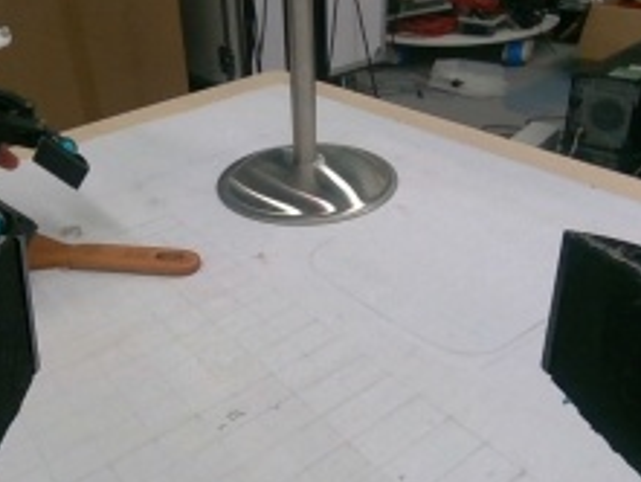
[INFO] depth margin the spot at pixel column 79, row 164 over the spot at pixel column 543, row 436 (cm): 12.7
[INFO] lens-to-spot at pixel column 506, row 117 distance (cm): 245.8
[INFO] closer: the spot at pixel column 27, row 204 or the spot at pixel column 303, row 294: spot at pixel column 303, row 294
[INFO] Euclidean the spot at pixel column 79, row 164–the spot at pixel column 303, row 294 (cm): 18.4
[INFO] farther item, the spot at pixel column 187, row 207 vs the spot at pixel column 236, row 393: spot at pixel column 187, row 207
